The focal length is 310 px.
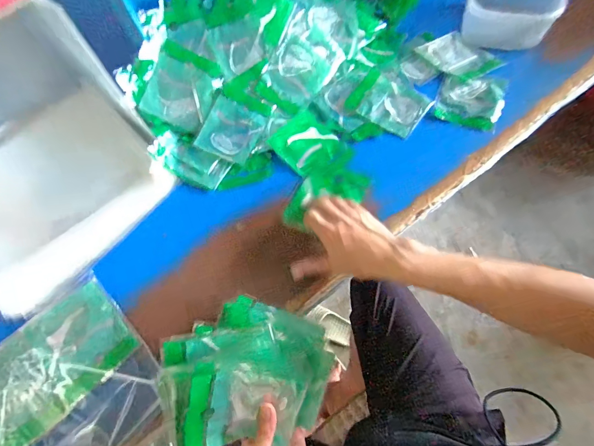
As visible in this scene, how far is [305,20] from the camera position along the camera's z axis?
1.930 ft

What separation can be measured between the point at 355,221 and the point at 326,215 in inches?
1.62

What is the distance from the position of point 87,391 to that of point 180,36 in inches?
22.38

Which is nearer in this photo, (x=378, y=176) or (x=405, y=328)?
(x=378, y=176)

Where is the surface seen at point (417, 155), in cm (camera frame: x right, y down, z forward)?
(20.7, -11.5, 53.0)

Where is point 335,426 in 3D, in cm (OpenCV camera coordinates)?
(7.9, 41.4, 62.9)

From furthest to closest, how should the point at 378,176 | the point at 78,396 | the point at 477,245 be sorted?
the point at 477,245 > the point at 378,176 > the point at 78,396

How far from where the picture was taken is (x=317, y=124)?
0.56 m

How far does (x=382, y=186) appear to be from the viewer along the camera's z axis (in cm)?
51.2

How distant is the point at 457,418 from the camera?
0.46m

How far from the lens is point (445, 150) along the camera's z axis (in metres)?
0.53

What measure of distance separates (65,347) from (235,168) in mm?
357

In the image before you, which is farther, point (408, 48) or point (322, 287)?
point (408, 48)

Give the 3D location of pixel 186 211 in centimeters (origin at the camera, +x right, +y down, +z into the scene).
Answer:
(-19.0, -2.0, 53.3)

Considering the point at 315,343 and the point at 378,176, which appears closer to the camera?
the point at 315,343

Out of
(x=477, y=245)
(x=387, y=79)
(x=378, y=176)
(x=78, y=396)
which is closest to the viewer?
(x=78, y=396)

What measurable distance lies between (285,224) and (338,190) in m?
0.11

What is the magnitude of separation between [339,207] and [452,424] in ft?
1.20

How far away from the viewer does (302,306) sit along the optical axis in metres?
0.44

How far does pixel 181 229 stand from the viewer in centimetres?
52.7

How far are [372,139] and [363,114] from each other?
0.177 ft

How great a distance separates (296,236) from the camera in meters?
0.47

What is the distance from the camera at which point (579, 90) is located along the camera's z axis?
23.46 inches
